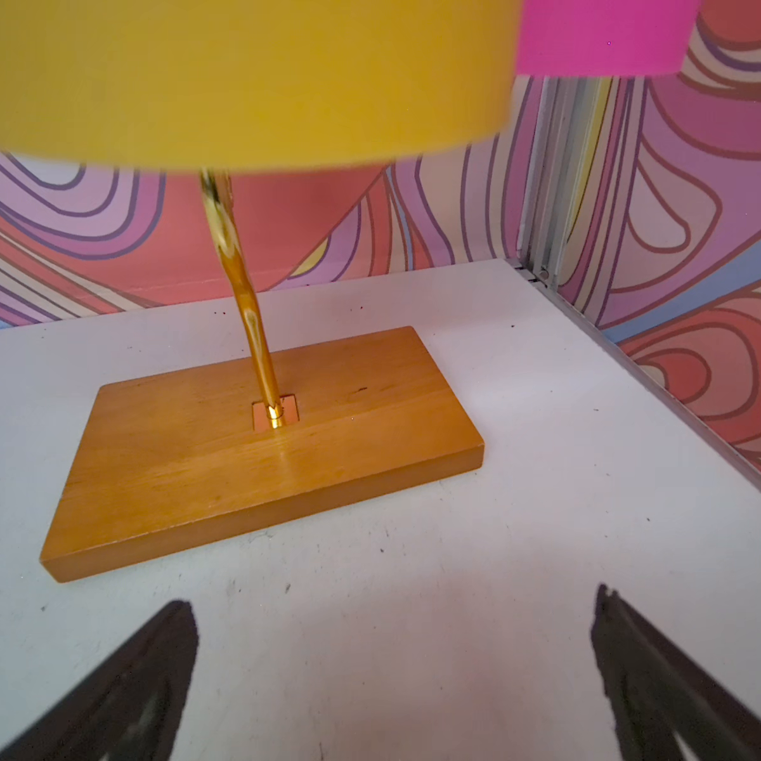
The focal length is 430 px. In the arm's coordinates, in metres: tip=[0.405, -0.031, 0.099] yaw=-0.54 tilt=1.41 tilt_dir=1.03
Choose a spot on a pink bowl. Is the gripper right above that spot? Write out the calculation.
Pink bowl: pixel (600, 33)
Spot straight below the gripper: (390, 758)
Gap right in the image ≈ 0.052 m
Gap up in the image ≈ 0.072 m
Image right, in the arm's axes = (cos(yaw), sin(yaw)) = (cos(-0.54), sin(-0.54)) = (0.858, -0.514)
Image up, in the arm's axes = (-sin(yaw), cos(yaw)) = (0.514, 0.858)
Move = gap right × image right + gap up × image up = 0.052 × (0.858, -0.514) + 0.072 × (0.514, 0.858) = (0.082, 0.035) m
New position = tip + move = (0.405, -0.031) + (0.082, 0.035) = (0.487, 0.004) m
Distance to move = √(0.082² + 0.035²) = 0.089 m
Lined up (within 0.02 m)? 0.089 ≥ 0.02, so no
